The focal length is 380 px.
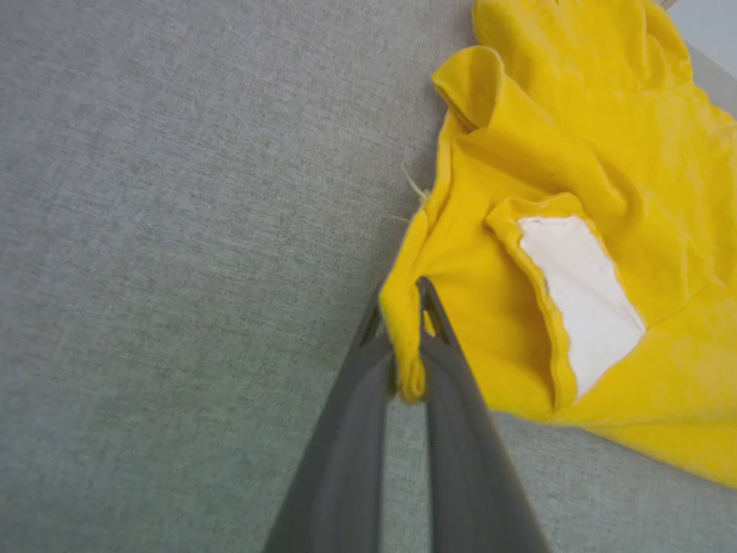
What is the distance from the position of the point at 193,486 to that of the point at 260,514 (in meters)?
0.021

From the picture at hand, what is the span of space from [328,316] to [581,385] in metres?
0.083

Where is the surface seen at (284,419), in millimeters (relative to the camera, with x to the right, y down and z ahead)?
(-26, 44, 117)

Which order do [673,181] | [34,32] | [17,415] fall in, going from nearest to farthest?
[17,415]
[34,32]
[673,181]

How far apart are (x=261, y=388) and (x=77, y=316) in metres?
0.055

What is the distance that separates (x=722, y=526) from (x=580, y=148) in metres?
0.181

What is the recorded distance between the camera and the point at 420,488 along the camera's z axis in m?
0.125

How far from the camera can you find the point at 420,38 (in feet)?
0.549

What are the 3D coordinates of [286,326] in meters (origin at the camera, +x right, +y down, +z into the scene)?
(-0.026, 0.016, 0.123)

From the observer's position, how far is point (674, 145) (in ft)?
0.648

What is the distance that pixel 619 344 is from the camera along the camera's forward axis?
12.8 centimetres

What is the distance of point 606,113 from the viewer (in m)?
0.187

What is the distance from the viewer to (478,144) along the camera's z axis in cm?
14.3

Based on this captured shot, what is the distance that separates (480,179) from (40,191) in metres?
0.147

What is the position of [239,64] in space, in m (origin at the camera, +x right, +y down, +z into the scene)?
(-0.048, -0.079, 0.139)

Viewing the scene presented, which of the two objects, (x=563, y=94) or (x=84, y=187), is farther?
(x=563, y=94)

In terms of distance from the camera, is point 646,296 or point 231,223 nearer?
point 231,223

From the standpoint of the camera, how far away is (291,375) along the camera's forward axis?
120mm

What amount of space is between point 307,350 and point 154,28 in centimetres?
12.9

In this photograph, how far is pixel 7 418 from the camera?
10.0 centimetres

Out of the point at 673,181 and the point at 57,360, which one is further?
the point at 673,181

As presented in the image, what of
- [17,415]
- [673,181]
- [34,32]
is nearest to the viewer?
[17,415]

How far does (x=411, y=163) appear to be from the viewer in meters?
0.148
